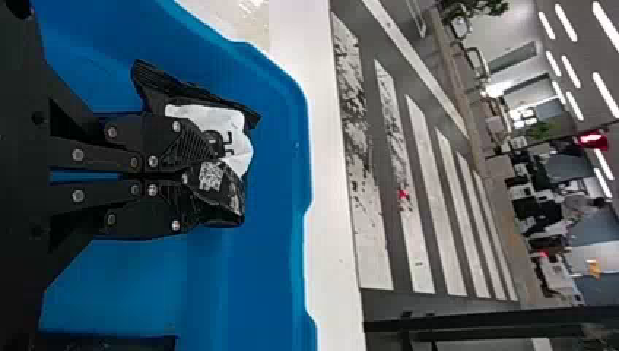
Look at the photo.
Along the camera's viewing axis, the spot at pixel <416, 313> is 2.2 m out.
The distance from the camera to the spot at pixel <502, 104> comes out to 6.5 m.
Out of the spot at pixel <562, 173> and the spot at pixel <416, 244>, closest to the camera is the spot at pixel <416, 244>.
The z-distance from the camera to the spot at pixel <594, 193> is 5.5 m.
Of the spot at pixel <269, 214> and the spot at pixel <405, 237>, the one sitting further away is the spot at pixel <405, 237>.
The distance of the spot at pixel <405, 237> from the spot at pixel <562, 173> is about 5.2 m.
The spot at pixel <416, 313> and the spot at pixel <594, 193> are 5.4 m apart.
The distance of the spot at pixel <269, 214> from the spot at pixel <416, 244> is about 2.5 m.
